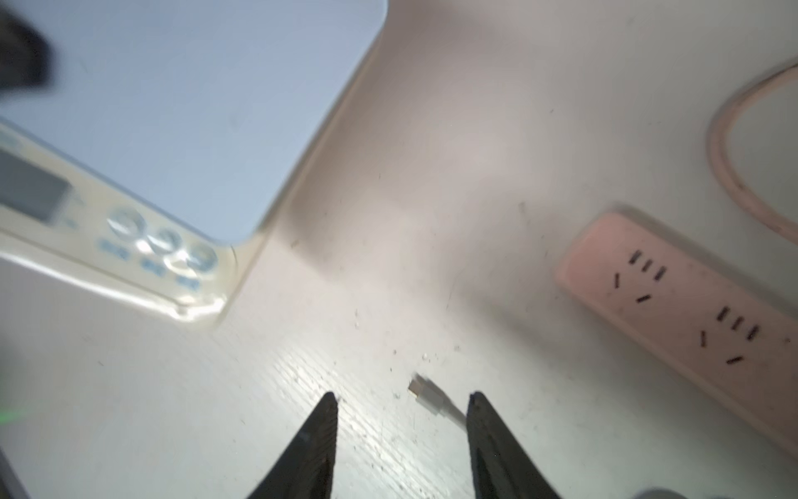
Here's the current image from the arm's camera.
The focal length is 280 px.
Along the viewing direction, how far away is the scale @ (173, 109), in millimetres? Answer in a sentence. The distance between the lens and the scale @ (173, 109) is 115 millimetres.
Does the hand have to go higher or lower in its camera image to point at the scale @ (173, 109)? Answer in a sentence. To be aimed dead at the scale @ (173, 109), I should move in my camera view up.
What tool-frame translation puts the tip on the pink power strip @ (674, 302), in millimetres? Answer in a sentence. Relative to the jaws and in their own frame, the pink power strip @ (674, 302) is 133 millimetres to the right, 4 millimetres up and 50 millimetres forward.
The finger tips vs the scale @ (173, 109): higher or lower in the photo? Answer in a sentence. In the photo, the finger tips appear lower than the scale @ (173, 109).
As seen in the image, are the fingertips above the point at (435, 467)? Yes.
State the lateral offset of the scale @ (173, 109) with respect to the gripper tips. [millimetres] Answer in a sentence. The left-right offset of the scale @ (173, 109) with respect to the end effector is 95 millimetres to the left.
